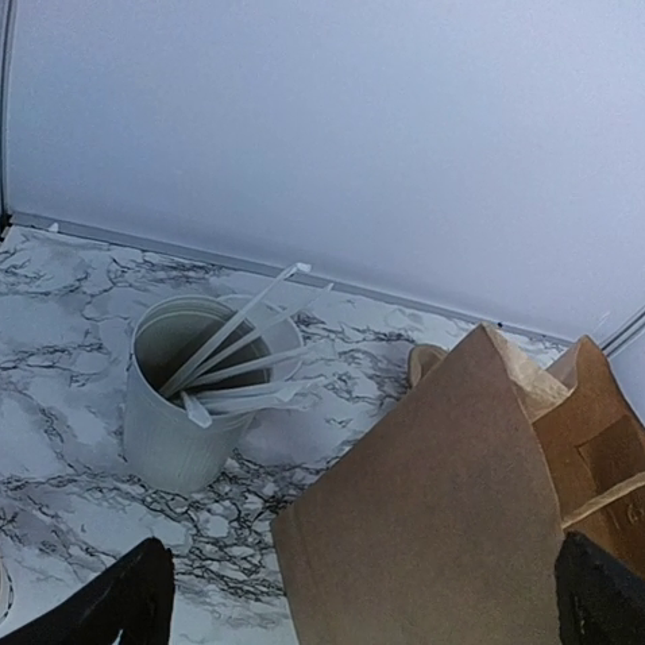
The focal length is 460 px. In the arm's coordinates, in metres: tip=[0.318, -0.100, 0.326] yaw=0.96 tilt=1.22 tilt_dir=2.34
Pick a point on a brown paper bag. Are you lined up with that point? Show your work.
Brown paper bag: at (424, 540)
Where the gripper would land if lowered vertically: (188, 630)
Offset right in the image ~ 0.081 m
Offset up in the image ~ 0.041 m
Image right, in the arm's axes = (cos(yaw), sin(yaw)) = (cos(0.96), sin(0.96)) = (0.574, 0.819)
Image up, in the arm's axes = (-sin(yaw), cos(yaw)) = (-0.819, 0.574)
Move = offset right * image right + offset up * image up = 0.081 * (0.574, 0.819) + 0.041 * (-0.819, 0.574) = (0.013, 0.090) m
New position = tip + move = (0.318, -0.100) + (0.013, 0.090) = (0.331, -0.010) m
Distance to move = sqrt(0.013**2 + 0.090**2) = 0.091 m
Lined up (within 0.02 m)? 0.091 >= 0.02, so no
